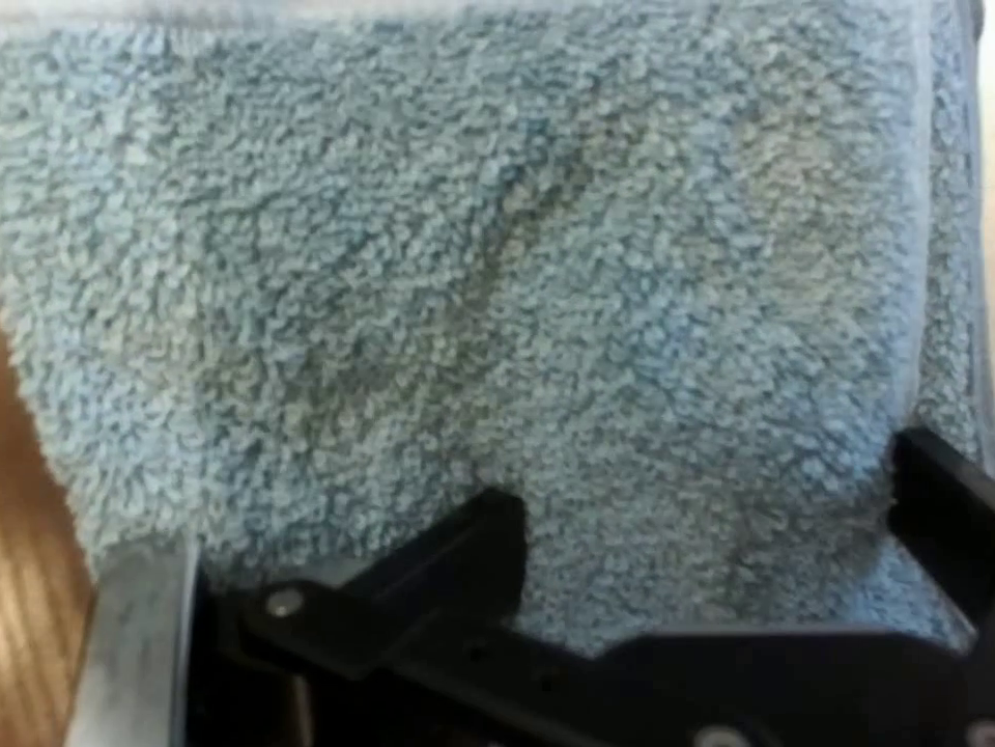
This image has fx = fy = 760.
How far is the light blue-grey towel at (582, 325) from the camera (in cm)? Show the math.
Real size ≈ 17.4 cm
Edges: (5, 325), (982, 325)
Apparent size = 982 - 5 = 977 px
Depth = focal length × real size / apparent size = 760 × 17.4 / 977 = 13.5 cm
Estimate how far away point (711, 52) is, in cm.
13.5
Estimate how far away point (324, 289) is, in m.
0.128
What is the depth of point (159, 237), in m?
0.120
